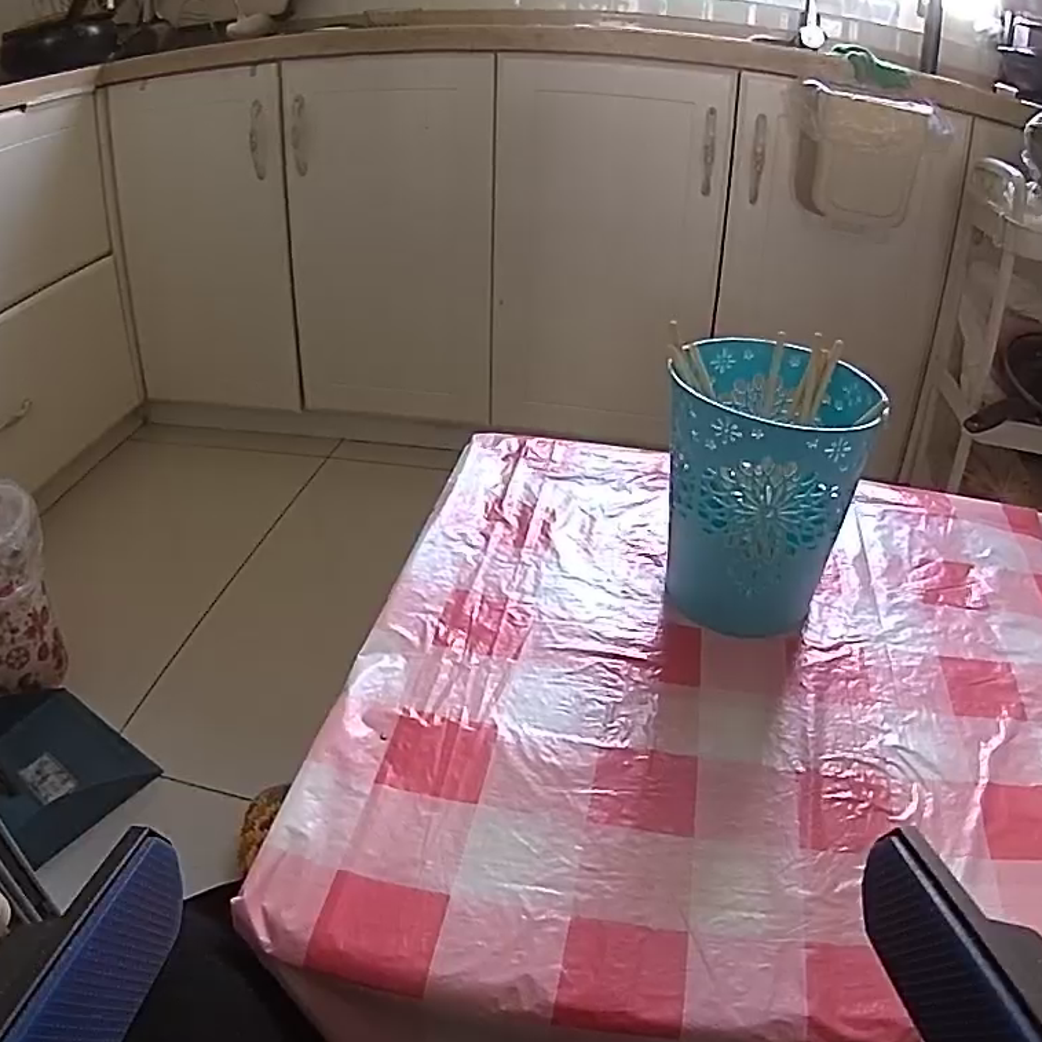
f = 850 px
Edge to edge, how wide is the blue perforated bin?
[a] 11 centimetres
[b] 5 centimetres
a

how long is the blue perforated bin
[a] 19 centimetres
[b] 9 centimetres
a

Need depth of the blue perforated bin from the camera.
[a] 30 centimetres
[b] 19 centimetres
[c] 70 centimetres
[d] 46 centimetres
d

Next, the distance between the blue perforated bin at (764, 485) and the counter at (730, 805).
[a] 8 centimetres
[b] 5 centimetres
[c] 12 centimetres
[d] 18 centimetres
d

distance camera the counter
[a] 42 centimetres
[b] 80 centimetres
a

